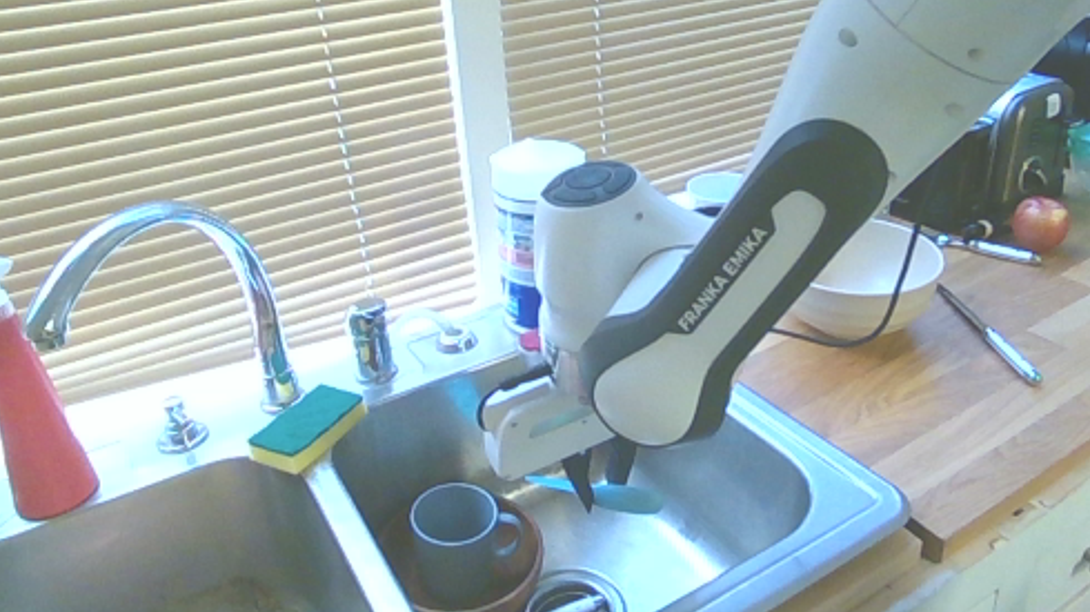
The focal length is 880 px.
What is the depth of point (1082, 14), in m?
0.411
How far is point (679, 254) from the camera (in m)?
0.598
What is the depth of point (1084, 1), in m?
0.403
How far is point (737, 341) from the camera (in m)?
0.499
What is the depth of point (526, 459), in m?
0.712
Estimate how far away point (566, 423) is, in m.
0.714
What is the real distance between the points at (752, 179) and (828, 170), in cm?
4.1
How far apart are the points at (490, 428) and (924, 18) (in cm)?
44.8
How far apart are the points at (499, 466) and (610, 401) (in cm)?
19.7
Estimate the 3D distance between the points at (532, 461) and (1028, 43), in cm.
48.2
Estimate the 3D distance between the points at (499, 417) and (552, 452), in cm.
6.8
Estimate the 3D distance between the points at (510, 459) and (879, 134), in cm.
40.7
